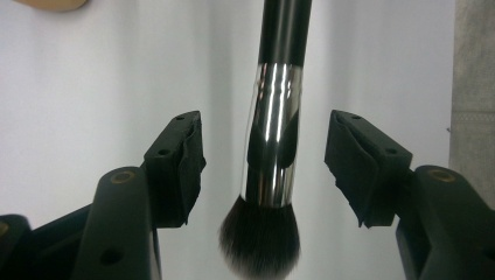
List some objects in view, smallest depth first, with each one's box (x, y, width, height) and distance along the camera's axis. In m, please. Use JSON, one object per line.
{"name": "black makeup brush", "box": [219, 0, 93, 279], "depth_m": 0.101}
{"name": "beige object", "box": [449, 0, 46, 209], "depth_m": 0.224}

